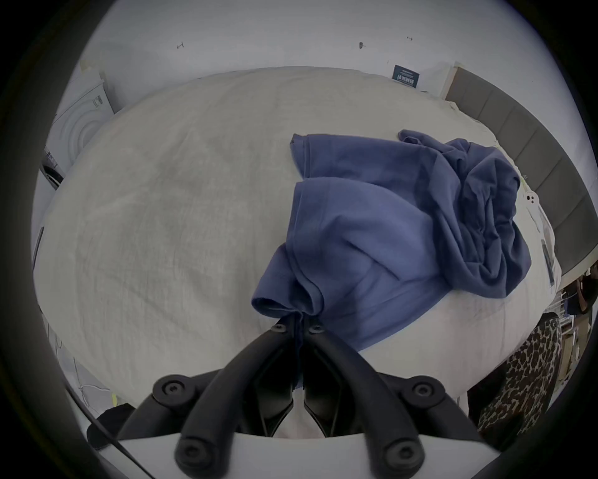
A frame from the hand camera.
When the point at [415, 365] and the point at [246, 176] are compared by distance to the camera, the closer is the point at [415, 365].
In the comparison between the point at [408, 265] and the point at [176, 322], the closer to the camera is the point at [176, 322].
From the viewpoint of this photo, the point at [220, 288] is 12.3 cm away.
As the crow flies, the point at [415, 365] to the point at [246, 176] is 24.3 cm.
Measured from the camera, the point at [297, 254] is 12.6 cm away.
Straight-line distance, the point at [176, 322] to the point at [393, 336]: 17.5 cm.
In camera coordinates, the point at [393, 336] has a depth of 11.7 cm.
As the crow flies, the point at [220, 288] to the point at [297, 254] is 6.5 cm.
